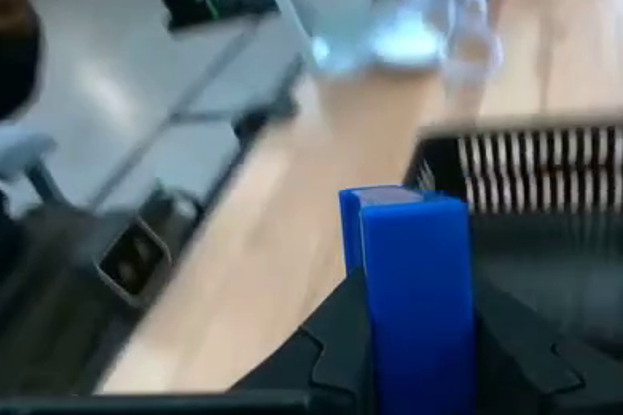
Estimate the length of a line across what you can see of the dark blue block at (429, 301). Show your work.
True size ≈ 1.7 cm
Edges: (368, 307), (472, 297)
Size in the image = √((472 - 368)² + (307 - 297)²) = 104 px
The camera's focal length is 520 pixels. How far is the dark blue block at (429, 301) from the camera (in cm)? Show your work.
Depth = focal length × true size / size in the image = 520 × 1.7 / 104 = 8.5 cm
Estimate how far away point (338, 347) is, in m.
0.069
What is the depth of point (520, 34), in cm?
42.3
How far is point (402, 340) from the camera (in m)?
0.079
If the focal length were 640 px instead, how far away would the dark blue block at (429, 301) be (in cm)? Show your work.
Depth = focal length × true size / size in the image = 640 × 1.7 / 104 = 10.5 cm
